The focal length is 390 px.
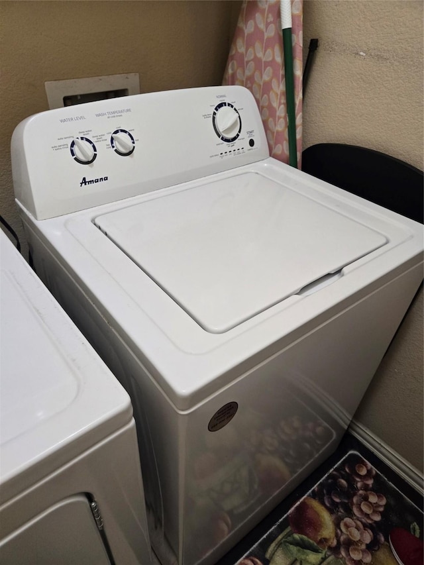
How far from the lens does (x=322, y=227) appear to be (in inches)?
34.4

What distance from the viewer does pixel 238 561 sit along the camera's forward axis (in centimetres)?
117

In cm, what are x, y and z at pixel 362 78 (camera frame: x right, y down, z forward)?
(39, -53, 101)

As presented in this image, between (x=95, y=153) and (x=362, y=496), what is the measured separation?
1.36 meters

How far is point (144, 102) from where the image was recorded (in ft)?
3.12

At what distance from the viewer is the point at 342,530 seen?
125 centimetres

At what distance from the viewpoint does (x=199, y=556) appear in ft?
3.37

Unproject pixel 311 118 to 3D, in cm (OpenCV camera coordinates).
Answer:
(30, -49, 118)

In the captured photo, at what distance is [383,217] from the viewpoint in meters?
0.94

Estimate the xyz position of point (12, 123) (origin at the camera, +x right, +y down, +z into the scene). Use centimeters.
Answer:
(-51, -41, 100)

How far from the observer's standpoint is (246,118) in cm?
113

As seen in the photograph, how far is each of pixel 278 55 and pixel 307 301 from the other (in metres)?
0.77

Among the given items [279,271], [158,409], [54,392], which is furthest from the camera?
[279,271]

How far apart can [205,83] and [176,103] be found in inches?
16.0

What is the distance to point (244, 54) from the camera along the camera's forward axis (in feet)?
3.86

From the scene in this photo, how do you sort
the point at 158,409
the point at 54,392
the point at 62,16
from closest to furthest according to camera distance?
the point at 54,392 < the point at 158,409 < the point at 62,16

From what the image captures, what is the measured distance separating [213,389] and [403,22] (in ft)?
3.03

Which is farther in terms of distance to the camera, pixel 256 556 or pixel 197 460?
pixel 256 556

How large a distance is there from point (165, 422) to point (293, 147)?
2.90ft

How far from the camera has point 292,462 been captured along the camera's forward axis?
3.59 feet

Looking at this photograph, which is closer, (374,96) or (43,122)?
(43,122)

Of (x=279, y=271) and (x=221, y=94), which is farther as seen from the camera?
(x=221, y=94)

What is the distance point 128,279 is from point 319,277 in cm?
35
